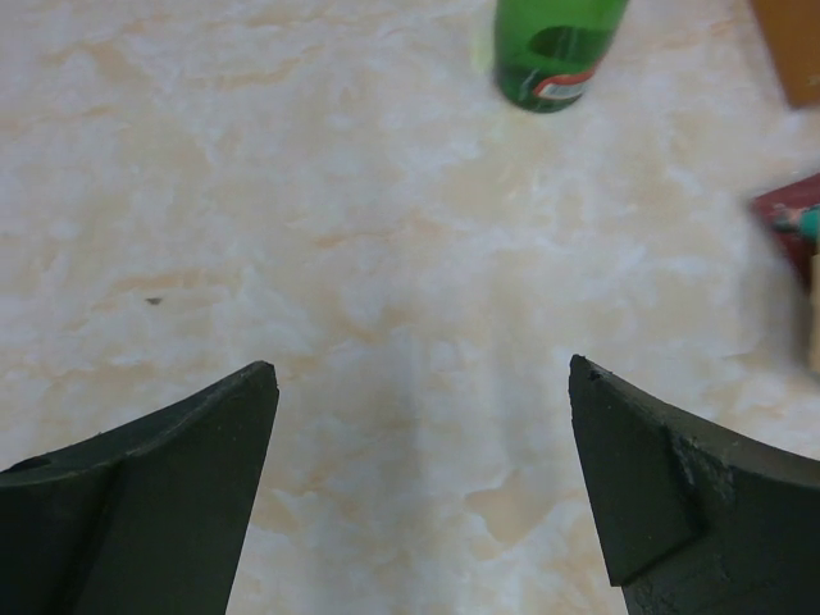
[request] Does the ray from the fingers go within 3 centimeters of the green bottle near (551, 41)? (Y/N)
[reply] N
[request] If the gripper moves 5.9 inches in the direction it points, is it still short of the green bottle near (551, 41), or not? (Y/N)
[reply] Y
